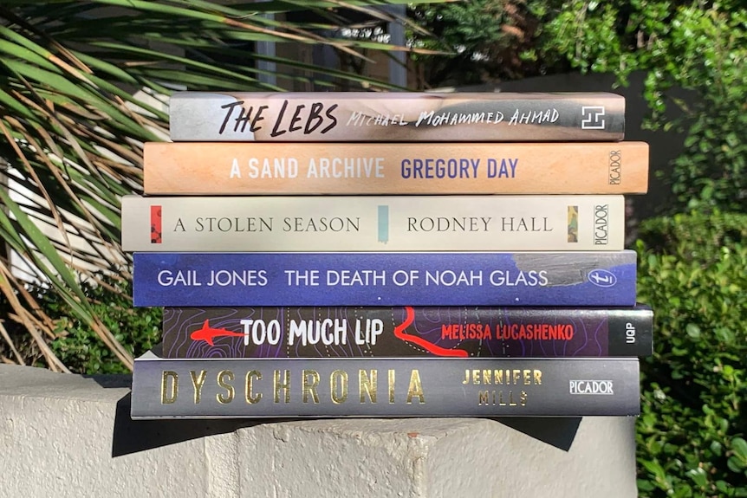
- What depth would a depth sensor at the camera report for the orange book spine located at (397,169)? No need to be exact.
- 514 millimetres
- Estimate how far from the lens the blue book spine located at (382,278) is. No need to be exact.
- 516 millimetres
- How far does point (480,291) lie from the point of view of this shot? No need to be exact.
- 516 millimetres
